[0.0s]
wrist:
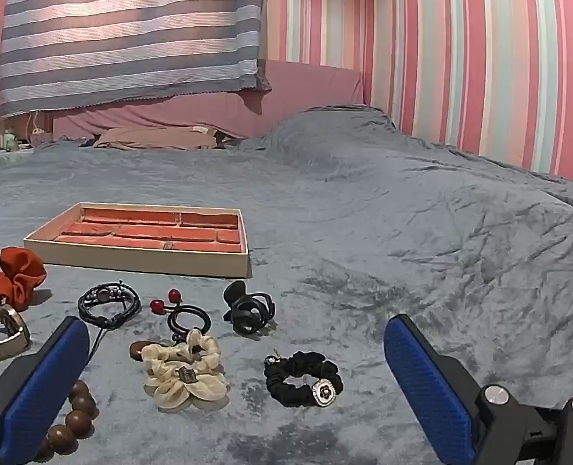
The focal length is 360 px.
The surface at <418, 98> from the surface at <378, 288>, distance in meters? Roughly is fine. 1.5 m.
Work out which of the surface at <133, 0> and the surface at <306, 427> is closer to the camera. The surface at <306, 427>.
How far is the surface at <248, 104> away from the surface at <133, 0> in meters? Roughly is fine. 1.0 m.
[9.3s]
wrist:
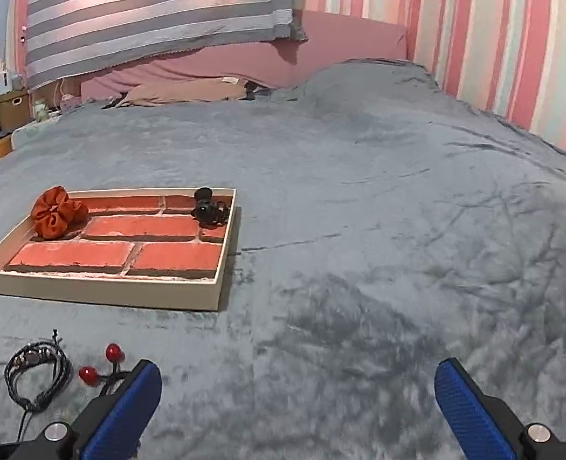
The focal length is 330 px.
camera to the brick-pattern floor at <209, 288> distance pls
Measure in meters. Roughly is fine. 0.3 m.
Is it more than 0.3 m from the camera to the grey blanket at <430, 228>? Yes.
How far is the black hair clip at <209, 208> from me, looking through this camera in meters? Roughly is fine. 0.4 m.
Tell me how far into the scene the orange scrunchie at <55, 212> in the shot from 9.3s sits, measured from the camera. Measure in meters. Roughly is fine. 0.4 m.
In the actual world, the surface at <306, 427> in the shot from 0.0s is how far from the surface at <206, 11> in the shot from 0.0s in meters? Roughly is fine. 2.2 m.
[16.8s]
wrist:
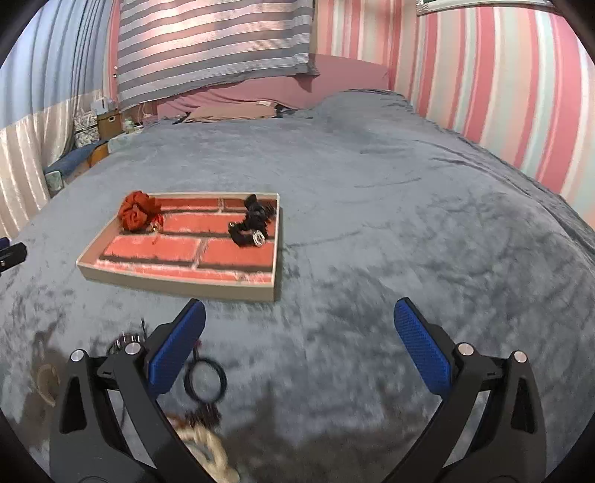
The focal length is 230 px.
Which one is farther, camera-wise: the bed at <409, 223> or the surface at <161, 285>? The bed at <409, 223>.
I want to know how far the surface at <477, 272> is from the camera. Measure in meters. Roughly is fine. 0.3 m.
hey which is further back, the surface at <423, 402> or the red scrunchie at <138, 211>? The red scrunchie at <138, 211>.
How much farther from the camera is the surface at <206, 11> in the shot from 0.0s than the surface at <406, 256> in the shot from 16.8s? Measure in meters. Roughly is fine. 1.5 m.
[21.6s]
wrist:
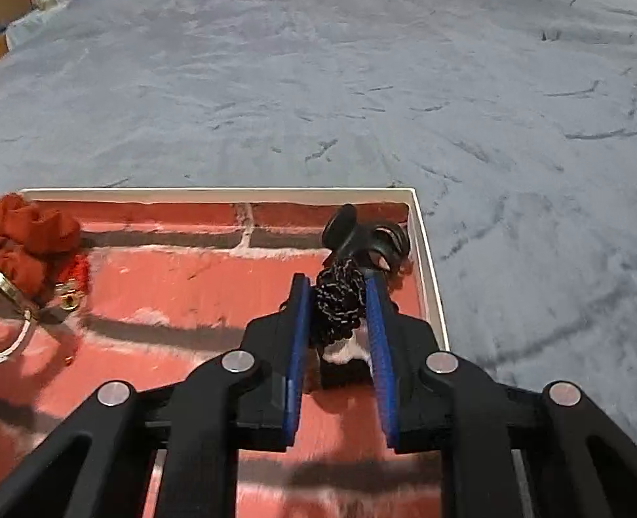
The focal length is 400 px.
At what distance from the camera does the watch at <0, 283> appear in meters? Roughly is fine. 0.2 m.
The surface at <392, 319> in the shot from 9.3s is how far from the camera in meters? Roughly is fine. 0.3 m.
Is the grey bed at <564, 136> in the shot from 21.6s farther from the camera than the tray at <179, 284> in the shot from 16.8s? Yes.
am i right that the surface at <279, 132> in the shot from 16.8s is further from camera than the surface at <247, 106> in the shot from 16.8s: No.
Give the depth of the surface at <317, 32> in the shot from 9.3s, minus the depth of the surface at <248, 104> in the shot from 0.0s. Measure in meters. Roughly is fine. -0.4 m.
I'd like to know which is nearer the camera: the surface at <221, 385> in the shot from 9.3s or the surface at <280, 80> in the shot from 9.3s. The surface at <221, 385> in the shot from 9.3s.
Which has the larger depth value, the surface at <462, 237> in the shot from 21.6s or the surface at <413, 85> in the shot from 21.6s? The surface at <413, 85> in the shot from 21.6s.
